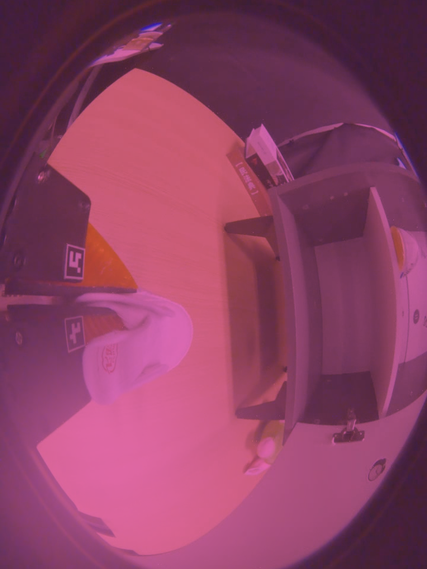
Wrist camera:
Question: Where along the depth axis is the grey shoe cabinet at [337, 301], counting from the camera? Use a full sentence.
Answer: The grey shoe cabinet at [337, 301] lies at roughly 0.384 metres from the camera.

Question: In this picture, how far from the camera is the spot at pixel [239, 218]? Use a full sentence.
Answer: The spot at pixel [239, 218] has a depth from the camera of 0.389 metres.

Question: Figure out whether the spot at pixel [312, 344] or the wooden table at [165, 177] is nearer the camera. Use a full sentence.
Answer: Of the spot at pixel [312, 344] and the wooden table at [165, 177], the one nearer the lens is the wooden table at [165, 177].

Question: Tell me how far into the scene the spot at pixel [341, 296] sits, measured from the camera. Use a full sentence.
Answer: From where the picture was taken, the spot at pixel [341, 296] is about 0.378 metres away.

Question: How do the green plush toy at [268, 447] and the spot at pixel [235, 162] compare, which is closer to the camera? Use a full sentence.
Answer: Comparing how far the green plush toy at [268, 447] and the spot at pixel [235, 162] are from the camera, the nearer is the green plush toy at [268, 447].

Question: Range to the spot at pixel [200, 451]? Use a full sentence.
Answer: The distance between the lens and the spot at pixel [200, 451] is 0.216 metres.

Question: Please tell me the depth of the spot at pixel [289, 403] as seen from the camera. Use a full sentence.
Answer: The distance between the camera and the spot at pixel [289, 403] comes out to 0.199 metres.

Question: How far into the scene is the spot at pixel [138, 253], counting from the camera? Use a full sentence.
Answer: The distance between the camera and the spot at pixel [138, 253] comes out to 0.195 metres.

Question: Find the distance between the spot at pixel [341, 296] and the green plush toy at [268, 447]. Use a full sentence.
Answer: The actual distance between the spot at pixel [341, 296] and the green plush toy at [268, 447] is close to 0.393 metres.

